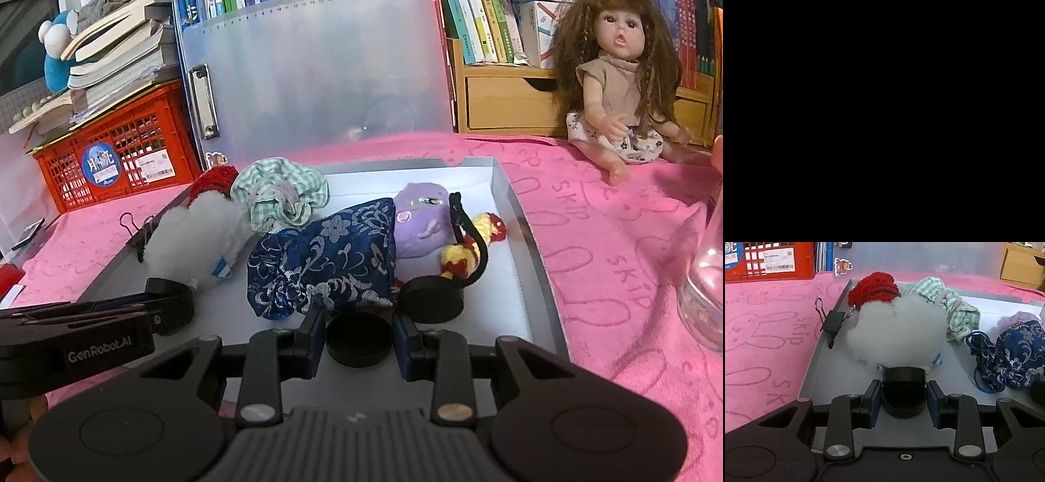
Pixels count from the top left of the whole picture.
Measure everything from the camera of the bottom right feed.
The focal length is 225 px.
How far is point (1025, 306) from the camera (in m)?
0.31
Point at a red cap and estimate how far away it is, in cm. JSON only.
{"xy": [874, 289], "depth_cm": 24.0}
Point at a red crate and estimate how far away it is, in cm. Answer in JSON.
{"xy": [741, 244], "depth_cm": 29.8}
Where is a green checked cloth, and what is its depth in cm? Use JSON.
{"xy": [945, 298], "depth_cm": 23.9}
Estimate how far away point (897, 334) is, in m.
0.18
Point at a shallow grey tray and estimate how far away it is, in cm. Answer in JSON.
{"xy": [822, 373], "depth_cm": 16.7}
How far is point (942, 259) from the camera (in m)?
0.40
